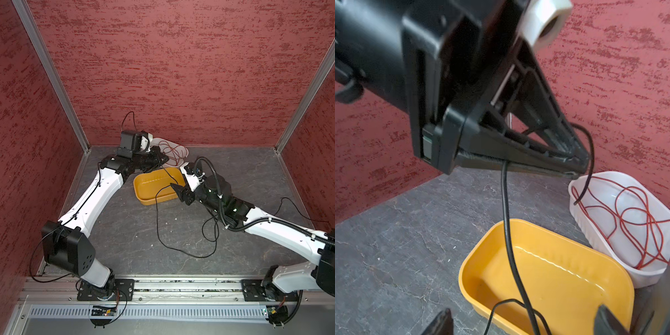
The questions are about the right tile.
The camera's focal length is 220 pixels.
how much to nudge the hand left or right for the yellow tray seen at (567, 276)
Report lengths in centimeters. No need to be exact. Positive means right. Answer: 9
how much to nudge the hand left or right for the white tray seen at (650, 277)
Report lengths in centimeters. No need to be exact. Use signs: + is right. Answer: 20
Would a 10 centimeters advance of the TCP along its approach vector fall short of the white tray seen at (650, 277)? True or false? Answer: True
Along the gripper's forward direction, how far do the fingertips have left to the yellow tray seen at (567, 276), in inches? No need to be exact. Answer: 9
